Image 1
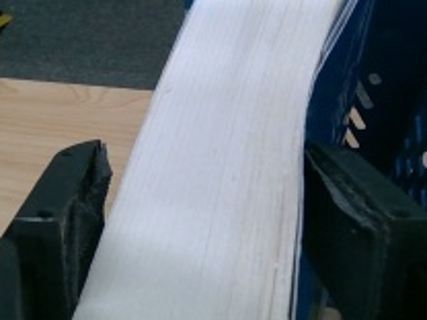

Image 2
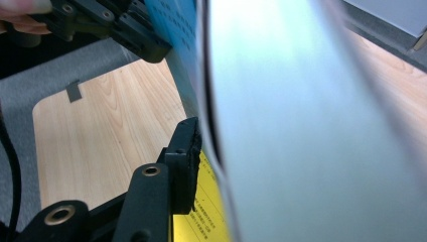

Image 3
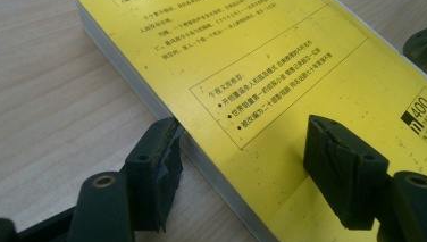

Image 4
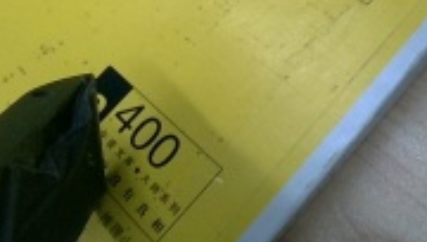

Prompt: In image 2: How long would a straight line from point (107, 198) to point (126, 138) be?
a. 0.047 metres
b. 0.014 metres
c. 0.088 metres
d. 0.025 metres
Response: c. 0.088 metres

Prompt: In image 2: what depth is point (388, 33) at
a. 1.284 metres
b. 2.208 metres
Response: a. 1.284 metres

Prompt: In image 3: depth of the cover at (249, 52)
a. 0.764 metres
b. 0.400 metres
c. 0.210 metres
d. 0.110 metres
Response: d. 0.110 metres

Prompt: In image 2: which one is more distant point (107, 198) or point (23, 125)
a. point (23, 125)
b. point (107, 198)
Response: a. point (23, 125)

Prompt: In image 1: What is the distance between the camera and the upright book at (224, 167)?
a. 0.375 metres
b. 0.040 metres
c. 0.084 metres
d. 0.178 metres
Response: c. 0.084 metres

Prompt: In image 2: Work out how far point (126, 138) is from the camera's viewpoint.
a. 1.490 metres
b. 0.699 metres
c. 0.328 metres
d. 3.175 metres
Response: c. 0.328 metres

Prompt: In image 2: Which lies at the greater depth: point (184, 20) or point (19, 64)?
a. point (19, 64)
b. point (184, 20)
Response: a. point (19, 64)

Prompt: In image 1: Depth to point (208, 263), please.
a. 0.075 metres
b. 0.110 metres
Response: a. 0.075 metres

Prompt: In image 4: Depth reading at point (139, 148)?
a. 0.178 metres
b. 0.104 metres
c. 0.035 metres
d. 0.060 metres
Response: b. 0.104 metres

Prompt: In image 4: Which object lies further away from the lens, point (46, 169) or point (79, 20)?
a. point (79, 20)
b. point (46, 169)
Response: a. point (79, 20)

